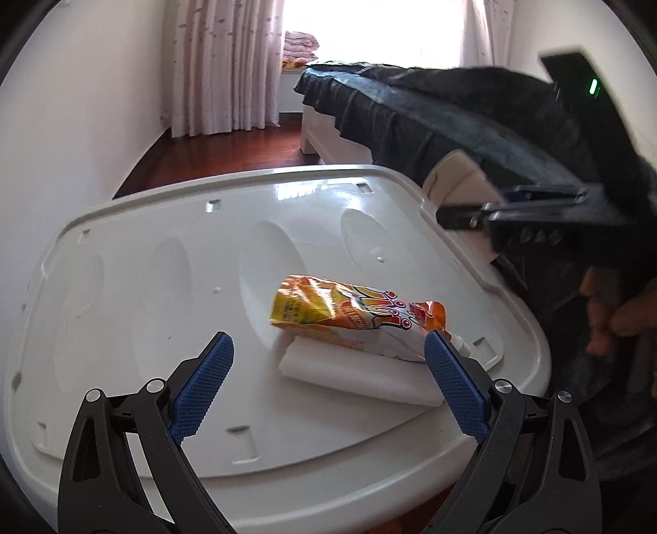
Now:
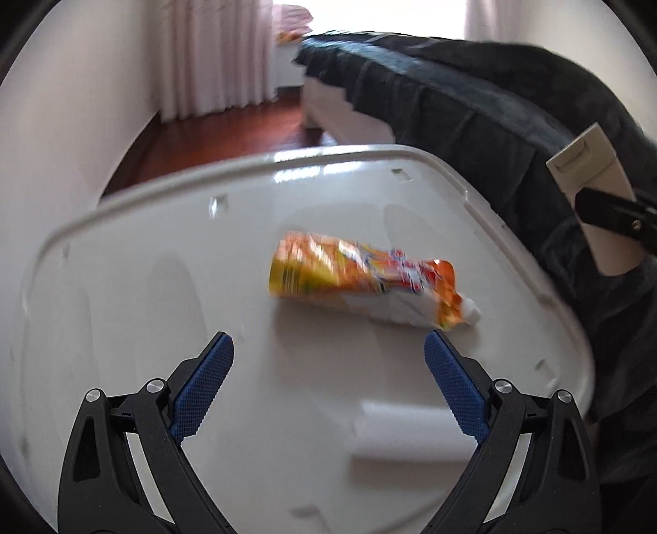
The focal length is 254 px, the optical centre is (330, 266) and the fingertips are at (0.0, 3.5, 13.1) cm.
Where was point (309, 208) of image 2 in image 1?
[293, 217]
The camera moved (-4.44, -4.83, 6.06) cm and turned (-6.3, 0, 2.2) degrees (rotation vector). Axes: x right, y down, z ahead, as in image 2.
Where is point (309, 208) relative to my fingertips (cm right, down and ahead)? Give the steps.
In image 1: (293, 217)
Lens distortion: too large to triangulate
Depth by eye ~ 25.1 cm
Right of the camera ~ -2.1 cm
Down from the camera ~ -5.9 cm
From the fingertips = (right, down, depth) - fingertips = (-2.1, -5.9, 25.1) - (0.0, 3.5, 13.1) = (-2.1, -9.4, 12.0) cm
If I closed now, would that point be between the fingertips? no
